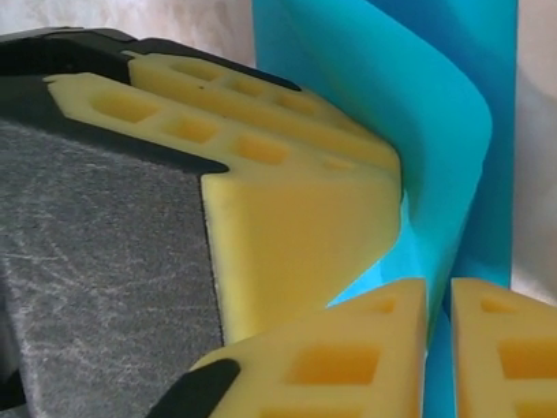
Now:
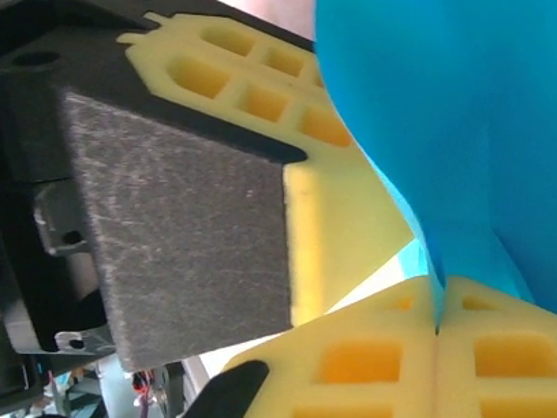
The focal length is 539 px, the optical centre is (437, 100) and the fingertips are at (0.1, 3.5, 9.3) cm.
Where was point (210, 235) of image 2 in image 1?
[129, 267]
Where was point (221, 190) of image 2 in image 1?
[137, 211]
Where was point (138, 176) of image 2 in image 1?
[47, 203]
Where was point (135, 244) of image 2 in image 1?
[48, 285]
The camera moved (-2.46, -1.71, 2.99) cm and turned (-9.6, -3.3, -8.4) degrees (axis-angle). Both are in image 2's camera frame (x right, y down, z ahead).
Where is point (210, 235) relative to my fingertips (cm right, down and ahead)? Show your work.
In image 1: (129, 267)
Lens distortion: small
Corrected for the turn = (129, 267) rotated by (9.6, 3.3, 8.4) degrees = (164, 128)
Parallax in y = 128 - 235 = -107 px
Pixels from centre = 128 - 100 = 28 px
Depth = (focal length * move down - pixels from centre * move ahead) / parallax = (539 * (-1.71) - 28 * 2.99) / (-107) = (-921.69 - 83.72) / (-107) = -1005.41 / (-107) = 9.4 cm
Right of the camera = (x - centre x) * depth / focal length = (210 - 437) * 9.4 / 539 = -4.0 cm
Down from the camera = (y - centre y) * depth / focal length = (235 - 100) * 9.4 / 539 = 2.4 cm
Offset = (right, down, depth) - fingertips = (-4.0, 2.4, 9.4) - (0.1, 3.5, 9.3) = (-4.1, -1.1, 0.1) cm
Would closing now pinch that exact spot? maybe
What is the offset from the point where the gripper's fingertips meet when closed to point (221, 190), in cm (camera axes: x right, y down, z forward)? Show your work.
In image 1: (137, 211)
Lens distortion: small
Corrected for the turn = (137, 211) rotated by (9.6, 3.3, 8.4) degrees = (174, 77)
Parallax in y = 77 - 190 = -113 px
Pixels from centre = 77 - 100 = -23 px
Depth = (focal length * move down - pixels from centre * move ahead) / parallax = (539 * (-1.71) - (-23) * 2.99) / (-113) = (-921.69 - (-68.77)) / (-113) = -852.92 / (-113) = 7.5 cm
Right of the camera = (x - centre x) * depth / focal length = (221 - 437) * 7.5 / 539 = -3.0 cm
Down from the camera = (y - centre y) * depth / focal length = (190 - 100) * 7.5 / 539 = 1.3 cm
Offset = (right, down, depth) - fingertips = (-3.0, 1.3, 7.5) - (0.1, 3.5, 9.3) = (-3.1, -2.2, -1.8) cm
Would closing now pinch that exact spot? no
